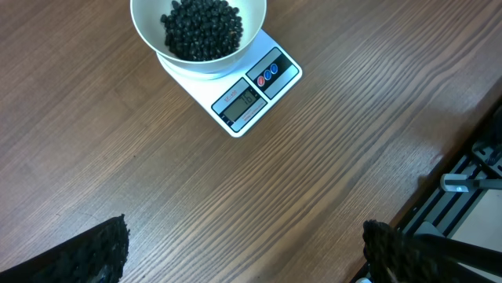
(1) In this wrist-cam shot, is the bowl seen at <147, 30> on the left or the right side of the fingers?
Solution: left
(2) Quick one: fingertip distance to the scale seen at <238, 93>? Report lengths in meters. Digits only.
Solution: 0.301
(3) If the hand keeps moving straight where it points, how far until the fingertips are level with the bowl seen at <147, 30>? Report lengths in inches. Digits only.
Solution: 10.9
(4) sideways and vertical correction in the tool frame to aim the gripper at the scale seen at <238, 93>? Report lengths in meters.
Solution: 0.021 left and 0.029 down
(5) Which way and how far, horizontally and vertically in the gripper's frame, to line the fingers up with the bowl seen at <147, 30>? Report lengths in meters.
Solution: 0.133 left and 0.059 up
